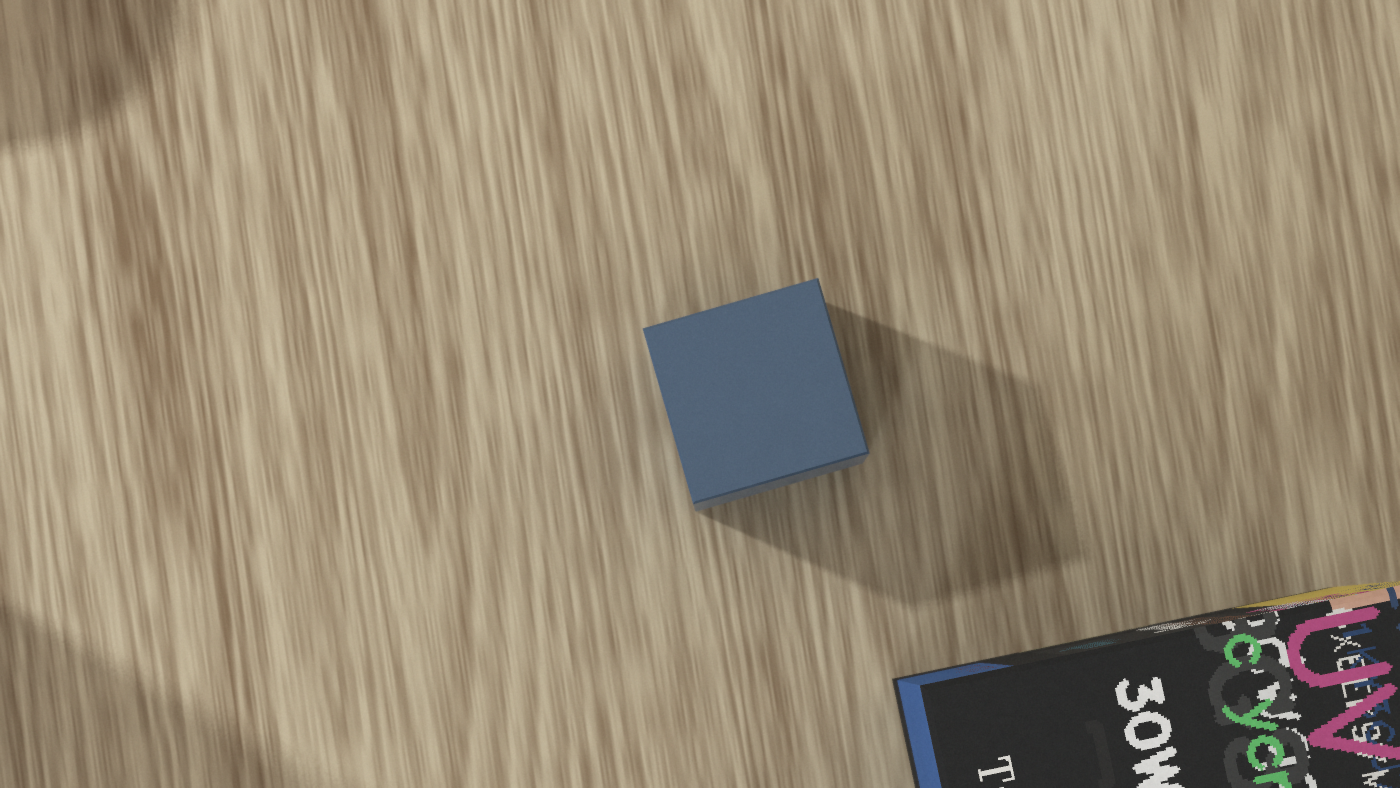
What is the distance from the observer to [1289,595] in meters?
0.471

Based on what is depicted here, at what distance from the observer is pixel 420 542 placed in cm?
47.3

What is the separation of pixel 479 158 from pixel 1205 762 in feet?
0.500

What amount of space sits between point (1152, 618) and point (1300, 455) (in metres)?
0.033

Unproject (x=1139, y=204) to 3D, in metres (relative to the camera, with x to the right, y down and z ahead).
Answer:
(0.067, -0.029, 0.476)

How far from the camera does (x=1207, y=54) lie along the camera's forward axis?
1.567ft

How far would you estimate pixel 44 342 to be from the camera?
476 millimetres

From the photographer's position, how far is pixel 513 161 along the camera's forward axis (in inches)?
18.81

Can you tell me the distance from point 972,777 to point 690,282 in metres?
0.110

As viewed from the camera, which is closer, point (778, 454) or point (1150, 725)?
point (1150, 725)

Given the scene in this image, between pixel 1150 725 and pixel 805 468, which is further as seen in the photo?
pixel 805 468

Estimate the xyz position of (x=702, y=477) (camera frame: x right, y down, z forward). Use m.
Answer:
(0.000, 0.012, 0.447)

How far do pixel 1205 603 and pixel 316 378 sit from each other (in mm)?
139

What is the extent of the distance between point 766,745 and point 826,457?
0.050 m

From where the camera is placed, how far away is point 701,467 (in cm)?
44.7

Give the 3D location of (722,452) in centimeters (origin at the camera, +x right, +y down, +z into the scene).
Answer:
(0.3, 0.8, 44.7)

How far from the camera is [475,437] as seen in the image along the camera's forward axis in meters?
0.474

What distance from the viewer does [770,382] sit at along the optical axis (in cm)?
44.8

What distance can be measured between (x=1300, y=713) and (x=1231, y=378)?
9.0cm

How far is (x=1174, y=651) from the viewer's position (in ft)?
1.298
